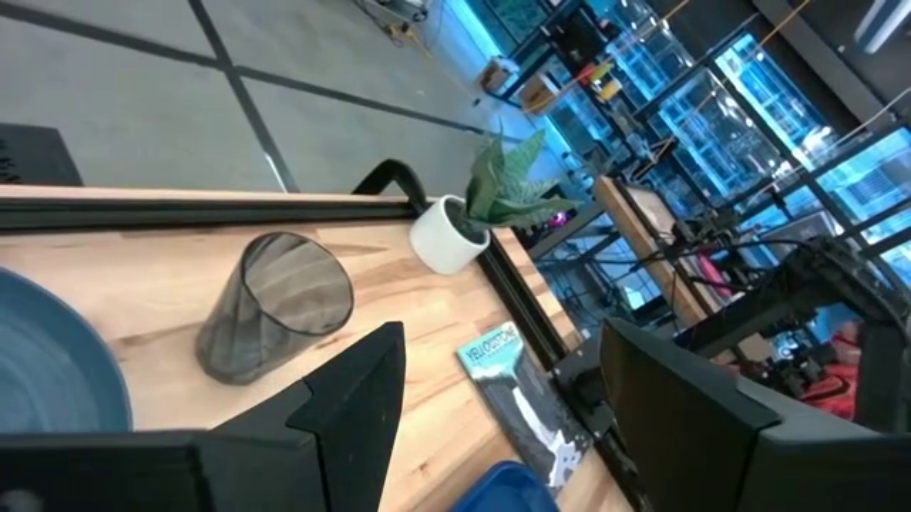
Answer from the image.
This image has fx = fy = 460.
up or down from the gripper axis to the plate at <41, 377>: down
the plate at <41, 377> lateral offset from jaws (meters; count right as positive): -0.269
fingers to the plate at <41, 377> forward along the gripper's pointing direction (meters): 0.143
